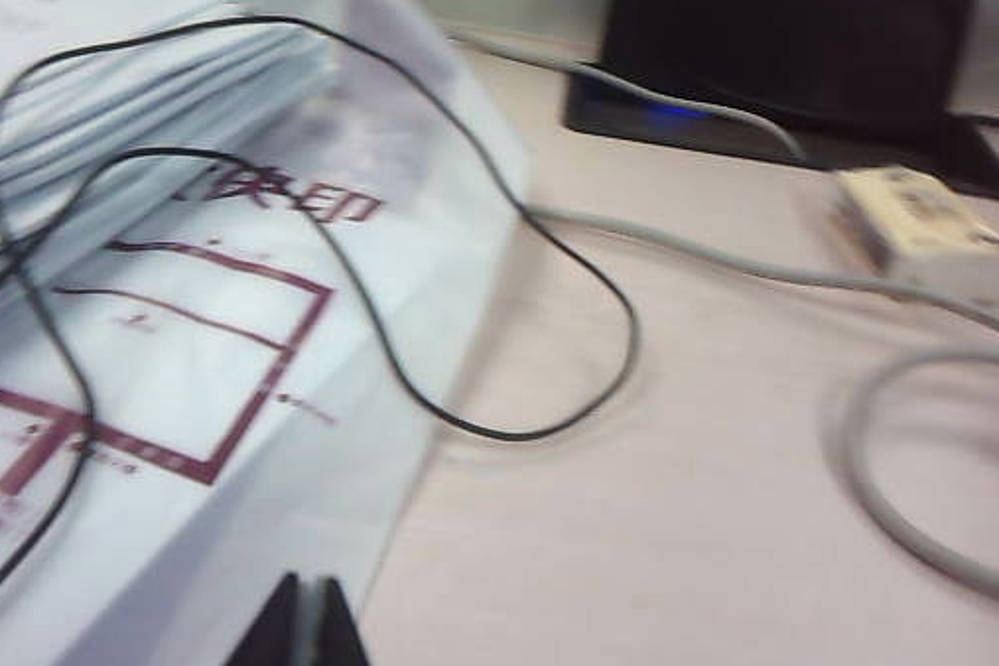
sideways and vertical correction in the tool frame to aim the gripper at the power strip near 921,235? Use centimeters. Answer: 24.1 to the right / 11.7 down
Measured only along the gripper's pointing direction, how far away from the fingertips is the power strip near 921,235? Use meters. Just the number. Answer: 0.290
